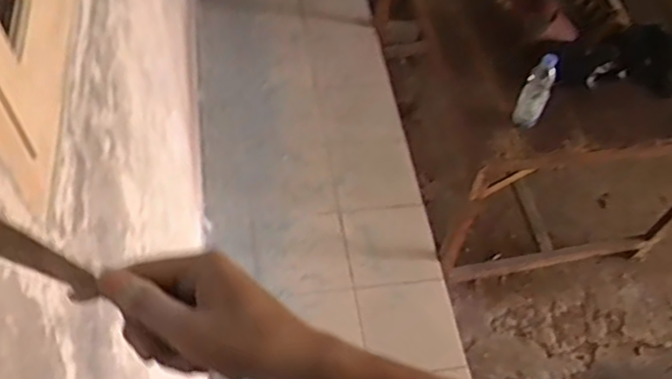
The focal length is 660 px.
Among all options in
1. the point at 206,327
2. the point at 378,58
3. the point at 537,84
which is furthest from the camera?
the point at 378,58

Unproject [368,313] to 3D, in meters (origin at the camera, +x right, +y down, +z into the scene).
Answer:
(0.102, 0.385, 2.044)

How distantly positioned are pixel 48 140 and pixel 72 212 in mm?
82

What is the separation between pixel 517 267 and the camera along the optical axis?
7.894 feet

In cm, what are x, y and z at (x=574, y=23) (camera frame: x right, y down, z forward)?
(73.1, -50.9, 200.9)

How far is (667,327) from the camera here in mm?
2348

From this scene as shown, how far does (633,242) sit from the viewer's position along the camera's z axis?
246.6cm

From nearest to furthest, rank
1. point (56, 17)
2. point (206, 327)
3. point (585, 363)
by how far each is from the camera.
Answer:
point (206, 327) < point (56, 17) < point (585, 363)

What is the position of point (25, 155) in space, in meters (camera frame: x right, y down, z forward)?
(-0.269, -0.029, 0.568)

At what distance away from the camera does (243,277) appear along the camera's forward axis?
38.3 centimetres

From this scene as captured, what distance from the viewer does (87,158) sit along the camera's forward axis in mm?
771

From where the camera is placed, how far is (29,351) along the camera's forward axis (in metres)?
0.526

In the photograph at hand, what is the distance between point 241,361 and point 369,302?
1691 millimetres

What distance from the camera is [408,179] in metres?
2.317

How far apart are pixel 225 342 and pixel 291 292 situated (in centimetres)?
163.0

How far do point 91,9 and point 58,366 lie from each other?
0.499 m

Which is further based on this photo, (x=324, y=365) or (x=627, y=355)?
(x=627, y=355)

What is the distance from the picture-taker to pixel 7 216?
20.25 inches

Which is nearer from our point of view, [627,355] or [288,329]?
[288,329]

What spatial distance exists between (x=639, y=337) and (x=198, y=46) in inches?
75.91

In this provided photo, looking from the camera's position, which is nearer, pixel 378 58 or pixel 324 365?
pixel 324 365

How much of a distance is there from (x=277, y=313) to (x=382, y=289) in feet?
5.491

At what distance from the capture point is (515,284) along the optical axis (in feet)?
7.877
